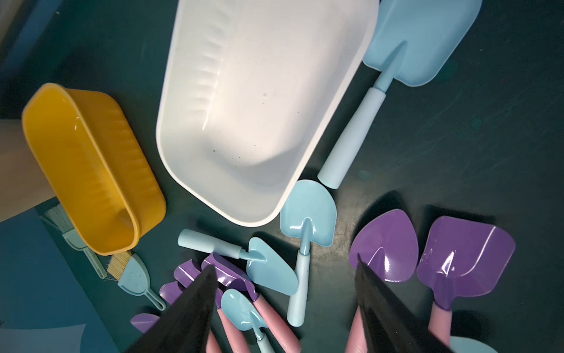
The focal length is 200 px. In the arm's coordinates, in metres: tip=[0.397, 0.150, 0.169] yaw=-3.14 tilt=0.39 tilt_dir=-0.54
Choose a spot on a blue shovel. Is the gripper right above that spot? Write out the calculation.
Blue shovel: pixel (350, 137)
Spot straight below the gripper: (323, 186)
Gap right in the image ≈ 0.023 m
Gap up in the image ≈ 0.049 m
Image right, in the arm's axes = (cos(yaw), sin(yaw)) = (cos(-3.14), sin(-3.14)) = (-1.000, -0.002)
Image up, in the arm's axes = (-sin(yaw), cos(yaw)) = (0.002, -1.000)
Move = gap right · image right + gap up · image up = 0.023 · (-1.000, -0.002) + 0.049 · (0.002, -1.000) = (-0.023, -0.049) m
Goal = tip + move = (0.397, 0.150) + (-0.023, -0.049) = (0.374, 0.101) m
Distance to move = √((-0.023)² + (-0.049)²) = 0.054 m
Lined up (within 0.02 m)? 0.054 ≥ 0.02, so no
